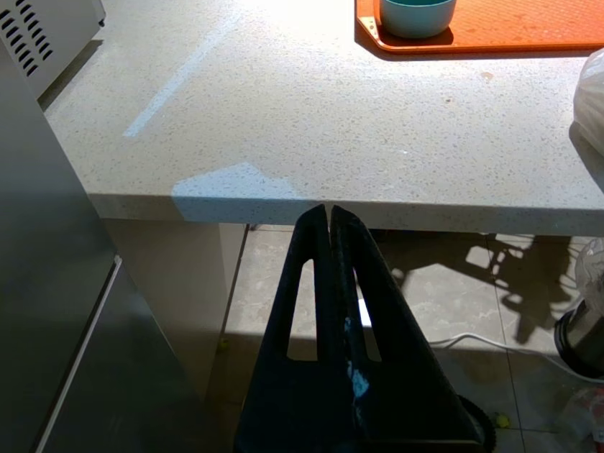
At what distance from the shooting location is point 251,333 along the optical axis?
48.99 inches

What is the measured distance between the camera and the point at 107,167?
20.25 inches

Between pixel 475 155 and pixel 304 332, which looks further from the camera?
pixel 304 332

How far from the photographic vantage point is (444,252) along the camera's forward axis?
142.3cm

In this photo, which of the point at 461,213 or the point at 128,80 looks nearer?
the point at 461,213

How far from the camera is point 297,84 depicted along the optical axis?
2.023 feet

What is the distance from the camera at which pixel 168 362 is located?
63.3cm

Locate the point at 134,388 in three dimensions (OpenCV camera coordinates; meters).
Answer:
(-0.191, 0.185, 0.520)

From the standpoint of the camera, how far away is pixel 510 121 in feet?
1.761

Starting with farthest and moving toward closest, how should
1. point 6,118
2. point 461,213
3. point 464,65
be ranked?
point 464,65 → point 461,213 → point 6,118

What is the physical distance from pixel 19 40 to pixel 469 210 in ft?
1.769

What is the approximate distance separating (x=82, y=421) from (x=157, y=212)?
0.705 feet

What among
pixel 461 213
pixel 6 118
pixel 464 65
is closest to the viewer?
pixel 6 118

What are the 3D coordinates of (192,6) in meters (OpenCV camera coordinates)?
(-0.189, -0.378, 0.805)

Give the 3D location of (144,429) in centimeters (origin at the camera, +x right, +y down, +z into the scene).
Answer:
(-19.0, 24.5, 54.8)

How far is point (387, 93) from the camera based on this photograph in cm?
58.9

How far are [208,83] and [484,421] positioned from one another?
95.4 cm

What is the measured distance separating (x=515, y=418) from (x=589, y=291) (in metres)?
0.337

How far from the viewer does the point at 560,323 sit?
1200 mm

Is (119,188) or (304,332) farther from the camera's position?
(304,332)

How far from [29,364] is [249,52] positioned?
51.4 cm

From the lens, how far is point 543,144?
508 millimetres

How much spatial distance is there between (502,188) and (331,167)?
0.568 feet
